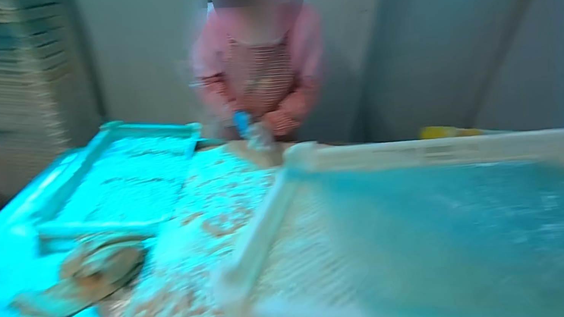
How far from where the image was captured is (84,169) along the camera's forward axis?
1.064m

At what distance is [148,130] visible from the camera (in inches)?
50.97

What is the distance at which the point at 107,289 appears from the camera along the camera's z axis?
702 millimetres

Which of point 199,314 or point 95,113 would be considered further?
point 95,113

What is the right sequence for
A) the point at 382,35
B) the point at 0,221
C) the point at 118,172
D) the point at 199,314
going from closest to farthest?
the point at 199,314
the point at 0,221
the point at 118,172
the point at 382,35

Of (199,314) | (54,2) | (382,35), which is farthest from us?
(382,35)

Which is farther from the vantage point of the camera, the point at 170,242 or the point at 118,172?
the point at 118,172

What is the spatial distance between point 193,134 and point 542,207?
45.76 inches

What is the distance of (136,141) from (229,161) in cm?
49.0

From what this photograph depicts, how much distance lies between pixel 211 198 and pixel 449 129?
1.040 metres

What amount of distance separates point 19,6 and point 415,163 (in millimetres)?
1999

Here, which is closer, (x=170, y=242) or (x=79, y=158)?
(x=170, y=242)

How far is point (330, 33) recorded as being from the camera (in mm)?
1919

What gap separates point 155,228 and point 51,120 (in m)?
1.558

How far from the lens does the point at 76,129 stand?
195.6cm

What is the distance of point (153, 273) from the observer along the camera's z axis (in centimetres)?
63.9

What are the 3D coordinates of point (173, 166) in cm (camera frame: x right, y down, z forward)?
(-40.3, 3.0, 107.5)

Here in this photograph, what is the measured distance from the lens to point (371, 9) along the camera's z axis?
1.773 m

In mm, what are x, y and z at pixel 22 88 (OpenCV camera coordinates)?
(-1487, -401, 1659)

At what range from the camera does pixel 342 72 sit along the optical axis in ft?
6.770

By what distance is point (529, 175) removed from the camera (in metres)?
0.439

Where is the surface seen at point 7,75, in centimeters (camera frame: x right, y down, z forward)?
(-150.8, -45.7, 158.8)

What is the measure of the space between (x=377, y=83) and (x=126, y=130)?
6.293 ft
